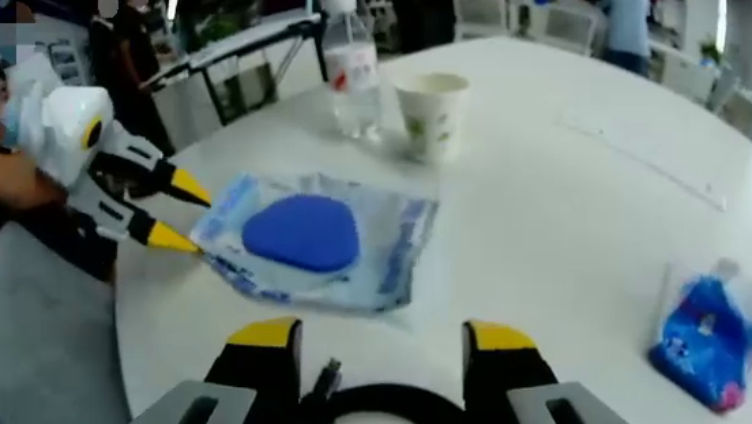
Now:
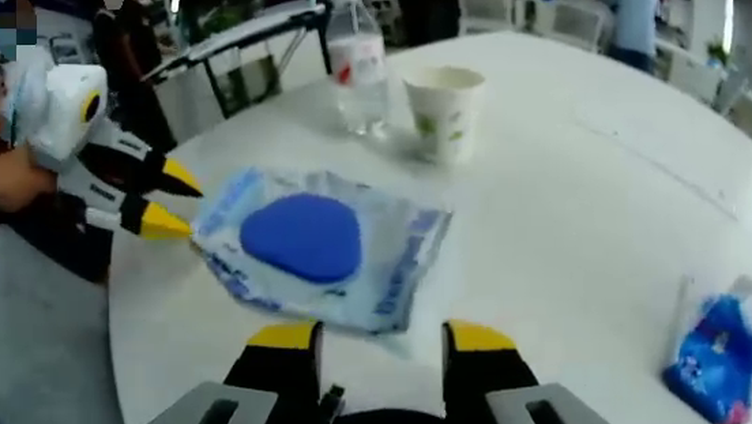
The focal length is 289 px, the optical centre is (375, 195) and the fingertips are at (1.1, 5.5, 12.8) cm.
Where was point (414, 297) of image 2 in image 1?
[412, 274]
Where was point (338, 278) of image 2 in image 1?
[339, 267]
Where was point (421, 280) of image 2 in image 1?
[417, 258]
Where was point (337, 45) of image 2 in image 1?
[332, 54]
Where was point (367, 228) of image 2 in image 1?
[362, 221]
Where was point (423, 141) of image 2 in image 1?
[412, 142]
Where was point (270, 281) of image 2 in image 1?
[275, 275]
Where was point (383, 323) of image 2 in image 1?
[387, 300]
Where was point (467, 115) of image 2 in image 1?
[453, 117]
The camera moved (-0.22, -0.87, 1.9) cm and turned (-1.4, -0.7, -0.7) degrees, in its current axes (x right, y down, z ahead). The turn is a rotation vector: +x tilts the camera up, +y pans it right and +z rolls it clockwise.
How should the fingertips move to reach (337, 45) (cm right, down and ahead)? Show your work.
Match in image 1: (332, 54)
Lens distortion: too large to triangulate
Estimated depth ≈ 27.4 cm
Right of the camera ≈ -4.0 cm
Down from the camera ≈ -15.8 cm
From the fingertips = (right, down, depth) - fingertips = (-4.0, -15.8, 27.4) - (1.1, 5.5, 12.8) = (-5.1, -21.3, 14.6) cm
Would the fingertips close on that exact spot? no
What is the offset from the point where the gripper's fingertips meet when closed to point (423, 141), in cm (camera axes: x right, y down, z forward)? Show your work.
Match in image 1: (412, 142)
Lens distortion: small
Corrected for the turn = (412, 142) rotated by (1.4, 0.7, 0.7) degrees = (416, 135)
Parallax in x = 416 - 423 = -7 px, too small to triangulate
Estimated depth ≈ 26.5 cm
Right of the camera = (x - centre x) · depth / focal length = (423 - 375) · 26.5 / 289 = 4.4 cm
Down from the camera = (y - centre y) · depth / focal length = (141 - 195) · 26.5 / 289 = -5.0 cm
From the fingertips = (right, down, depth) - fingertips = (4.4, -5.0, 26.5) - (1.1, 5.5, 12.8) = (3.3, -10.5, 13.7) cm
Would the fingertips close on that exact spot? no
